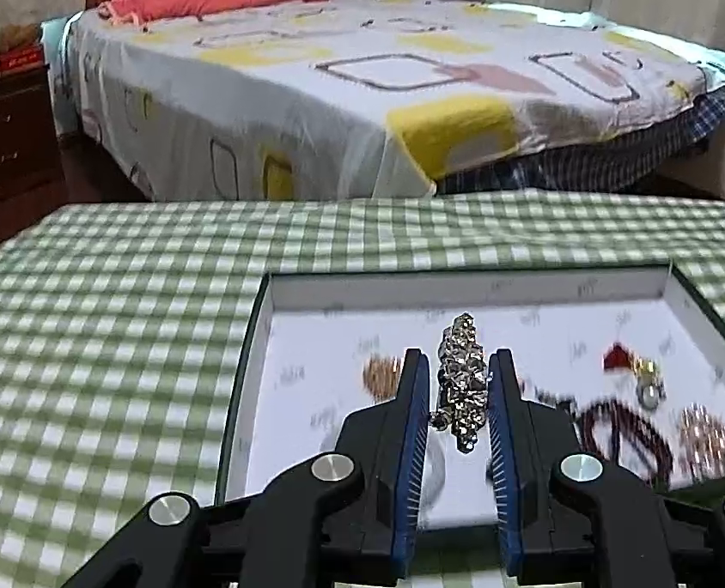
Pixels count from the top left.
Relative to the camera, the spot at (699, 452) sits at a depth of 262 mm.
The camera sees the spot at (192, 19) at a depth of 1629 mm.
The segment joining the spot at (435, 259) and the spot at (338, 43) has a length of 734 mm.
The camera sees the spot at (465, 469) at a depth of 283 mm.
From the viewpoint, the spot at (607, 190) is farther than the spot at (455, 102) by approximately 383 mm.
